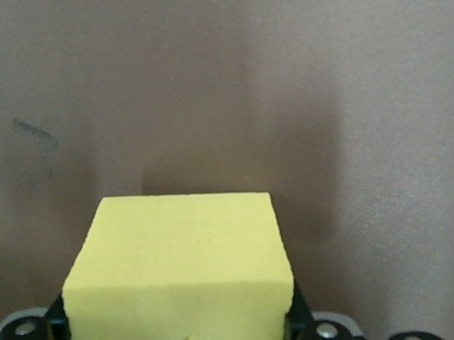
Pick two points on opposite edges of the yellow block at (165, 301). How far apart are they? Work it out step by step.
Physical span ≈ 6.0 cm
Endpoints: (65, 301), (290, 301)
Span in pixels = 290 − 65 = 225 px
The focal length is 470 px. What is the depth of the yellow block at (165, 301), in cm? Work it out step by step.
Distance from the camera = focal length × physical span ÷ span in pixels = 470 × 6.0 ÷ 225 = 12.5 cm
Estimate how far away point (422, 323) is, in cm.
17.6
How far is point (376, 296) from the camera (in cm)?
17.7
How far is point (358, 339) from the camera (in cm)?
11.8
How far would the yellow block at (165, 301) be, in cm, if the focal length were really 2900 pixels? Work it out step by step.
Distance from the camera = focal length × physical span ÷ span in pixels = 2900 × 6.0 ÷ 225 = 77.3 cm
